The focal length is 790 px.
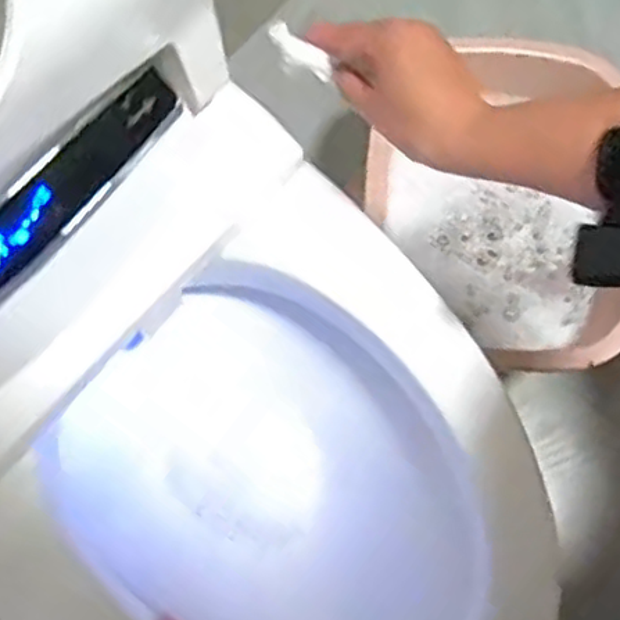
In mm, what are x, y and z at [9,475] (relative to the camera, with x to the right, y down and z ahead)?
(-222, 122, 577)

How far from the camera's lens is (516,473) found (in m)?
0.57

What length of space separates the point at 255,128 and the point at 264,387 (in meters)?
0.21

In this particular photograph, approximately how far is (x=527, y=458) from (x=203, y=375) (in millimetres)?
273

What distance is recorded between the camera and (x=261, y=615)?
598mm

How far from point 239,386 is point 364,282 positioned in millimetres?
147

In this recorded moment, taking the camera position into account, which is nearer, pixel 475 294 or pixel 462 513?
pixel 462 513

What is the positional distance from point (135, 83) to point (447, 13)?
0.79 metres

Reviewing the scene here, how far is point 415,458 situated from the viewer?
653 mm

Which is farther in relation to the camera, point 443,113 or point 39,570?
point 39,570

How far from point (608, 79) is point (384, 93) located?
0.43m

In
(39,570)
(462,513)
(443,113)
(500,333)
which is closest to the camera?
(443,113)

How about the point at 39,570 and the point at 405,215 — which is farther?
the point at 405,215

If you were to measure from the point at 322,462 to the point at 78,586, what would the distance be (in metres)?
0.22

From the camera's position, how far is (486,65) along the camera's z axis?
85.9cm

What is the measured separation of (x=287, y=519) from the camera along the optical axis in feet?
2.11

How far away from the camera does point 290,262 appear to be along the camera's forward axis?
0.61 meters

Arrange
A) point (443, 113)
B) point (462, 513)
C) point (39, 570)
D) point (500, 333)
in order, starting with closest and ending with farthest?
point (443, 113) → point (39, 570) → point (462, 513) → point (500, 333)

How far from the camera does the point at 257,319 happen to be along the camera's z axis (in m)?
0.69

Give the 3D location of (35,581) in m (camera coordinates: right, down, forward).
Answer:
(-0.192, 0.190, 0.543)

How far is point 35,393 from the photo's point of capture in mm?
616

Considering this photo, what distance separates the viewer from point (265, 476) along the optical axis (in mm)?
654

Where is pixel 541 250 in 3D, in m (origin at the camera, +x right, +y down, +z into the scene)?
(0.252, -0.064, 0.870)
